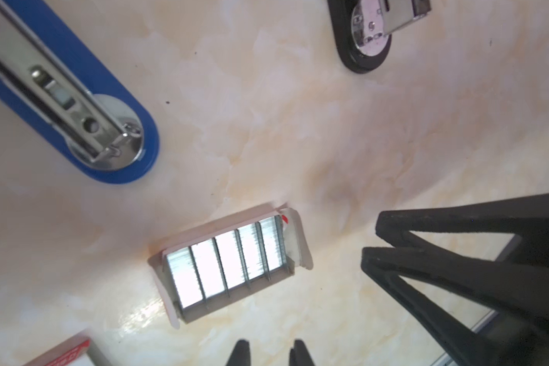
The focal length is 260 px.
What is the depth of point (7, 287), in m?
0.112
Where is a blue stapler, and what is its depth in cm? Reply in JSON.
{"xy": [69, 93], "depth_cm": 8.6}
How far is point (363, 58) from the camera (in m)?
0.151
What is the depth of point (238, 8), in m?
0.127
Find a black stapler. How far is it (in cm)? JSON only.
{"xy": [369, 29], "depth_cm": 14.7}
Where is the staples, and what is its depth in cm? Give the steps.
Location: (227, 268)
Edges: (157, 288), (303, 232)
Apparent size = √((303 - 157)² + (288 - 232)²) = 156 px
Real size ≈ 8.7 cm
Distance = focal length × real size / apparent size = 260 × 8.7 / 156 = 14.5 cm
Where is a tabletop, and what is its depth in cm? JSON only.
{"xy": [348, 145], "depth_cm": 16.9}
